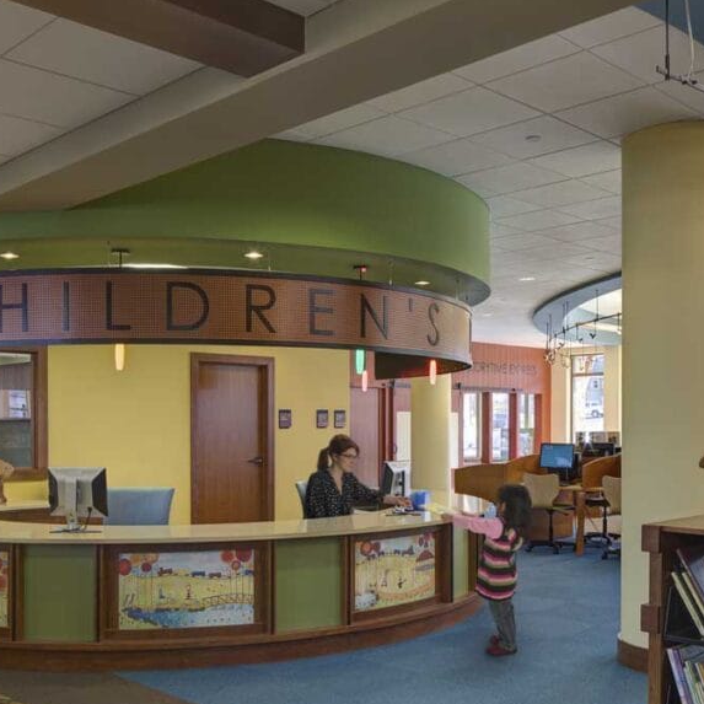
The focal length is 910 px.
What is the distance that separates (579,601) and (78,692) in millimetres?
4410

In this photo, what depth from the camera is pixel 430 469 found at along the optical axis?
508 inches

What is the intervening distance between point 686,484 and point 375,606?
2.28 metres

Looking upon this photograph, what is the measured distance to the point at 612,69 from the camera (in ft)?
15.9

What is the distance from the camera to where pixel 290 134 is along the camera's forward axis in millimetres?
5982

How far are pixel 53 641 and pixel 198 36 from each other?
13.4ft

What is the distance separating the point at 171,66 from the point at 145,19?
32.9 inches

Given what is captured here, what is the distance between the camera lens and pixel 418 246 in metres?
6.68

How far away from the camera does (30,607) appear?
5973mm

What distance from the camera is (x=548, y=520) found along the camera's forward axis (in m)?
11.4

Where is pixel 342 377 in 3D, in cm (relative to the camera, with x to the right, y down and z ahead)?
(-13, 34, 1199)

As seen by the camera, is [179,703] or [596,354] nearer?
[179,703]

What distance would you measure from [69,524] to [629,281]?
4.20 metres

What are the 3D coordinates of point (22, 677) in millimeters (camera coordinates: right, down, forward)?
(-2065, 2042, 5708)

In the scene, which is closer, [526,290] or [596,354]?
[526,290]

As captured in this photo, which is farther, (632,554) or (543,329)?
(543,329)

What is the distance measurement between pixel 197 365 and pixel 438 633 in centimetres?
471

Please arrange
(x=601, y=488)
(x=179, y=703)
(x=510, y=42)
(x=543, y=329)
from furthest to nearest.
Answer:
(x=543, y=329), (x=601, y=488), (x=179, y=703), (x=510, y=42)

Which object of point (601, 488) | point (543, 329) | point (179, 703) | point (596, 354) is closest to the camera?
point (179, 703)

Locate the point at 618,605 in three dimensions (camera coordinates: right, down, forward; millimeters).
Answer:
(2289, 2174, 7802)

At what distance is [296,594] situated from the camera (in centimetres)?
614

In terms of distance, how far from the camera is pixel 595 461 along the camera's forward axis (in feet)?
39.1

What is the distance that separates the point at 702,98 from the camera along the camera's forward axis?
535 cm
